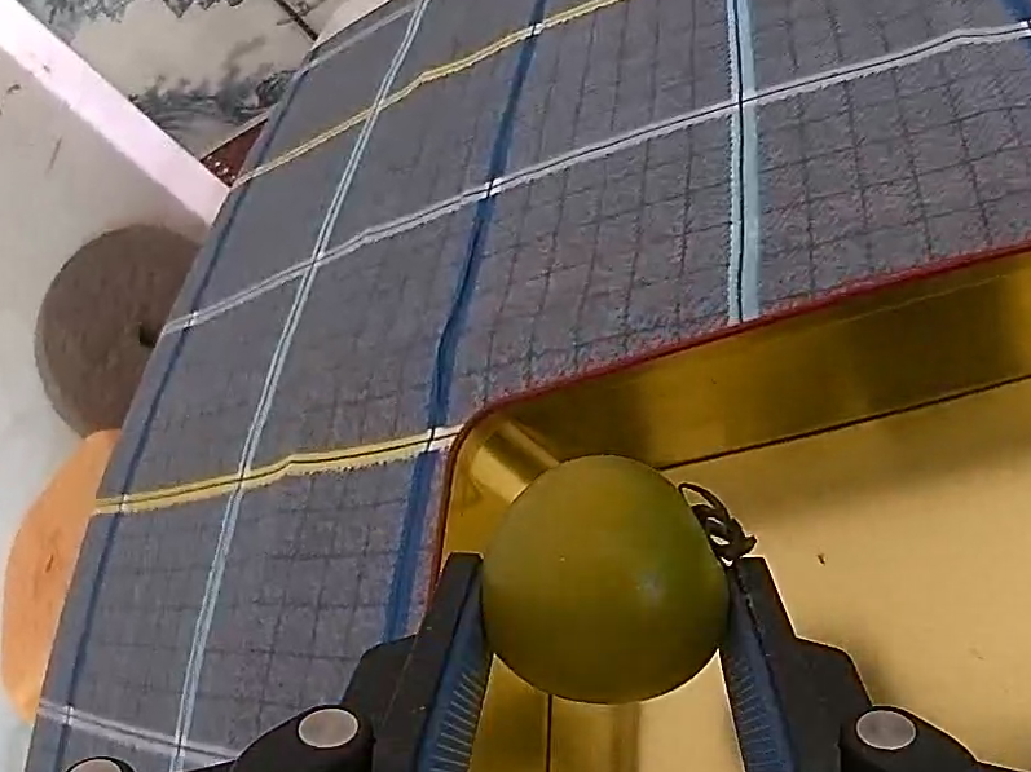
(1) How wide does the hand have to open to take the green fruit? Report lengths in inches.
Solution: 1.3 inches.
